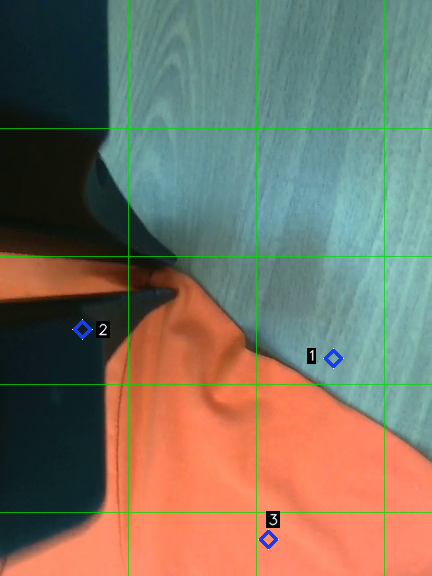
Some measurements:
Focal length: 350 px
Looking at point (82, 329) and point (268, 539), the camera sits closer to point (82, 329).
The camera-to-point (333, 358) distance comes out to 14.0 centimeters.
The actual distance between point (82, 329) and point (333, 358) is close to 12.5 centimeters.
